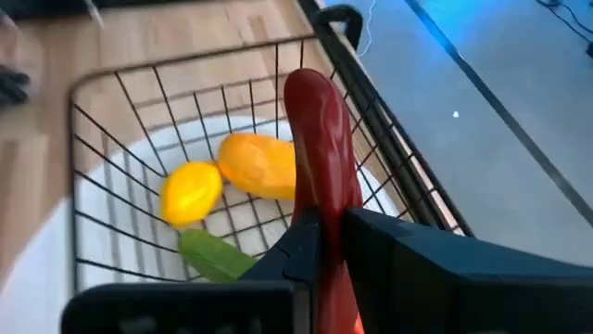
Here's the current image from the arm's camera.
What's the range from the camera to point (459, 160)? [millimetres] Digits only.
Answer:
1478
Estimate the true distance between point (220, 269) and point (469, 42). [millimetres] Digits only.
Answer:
2303
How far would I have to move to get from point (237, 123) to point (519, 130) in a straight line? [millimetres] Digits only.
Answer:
1793
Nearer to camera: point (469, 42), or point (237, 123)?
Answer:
point (237, 123)
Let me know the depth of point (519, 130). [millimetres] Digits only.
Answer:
1629
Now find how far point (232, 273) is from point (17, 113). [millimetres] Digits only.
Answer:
319
